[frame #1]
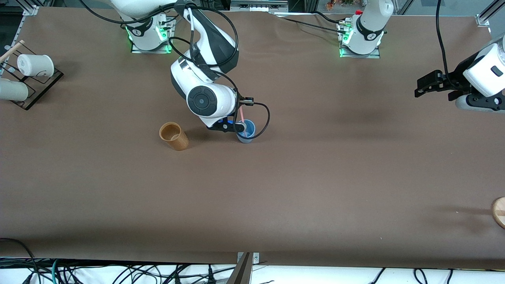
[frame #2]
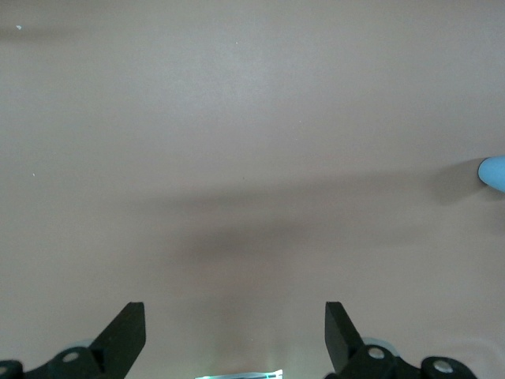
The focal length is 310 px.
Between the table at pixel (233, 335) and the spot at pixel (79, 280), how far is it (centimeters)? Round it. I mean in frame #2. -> About 34 cm.
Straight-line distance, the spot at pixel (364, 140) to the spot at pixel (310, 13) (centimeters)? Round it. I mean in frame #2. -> About 24 cm.
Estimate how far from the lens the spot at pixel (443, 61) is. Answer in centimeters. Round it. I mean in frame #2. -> About 55 cm.
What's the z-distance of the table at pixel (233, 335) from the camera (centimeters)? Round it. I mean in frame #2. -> About 67 cm.
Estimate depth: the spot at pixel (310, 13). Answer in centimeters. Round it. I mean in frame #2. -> About 51 cm.
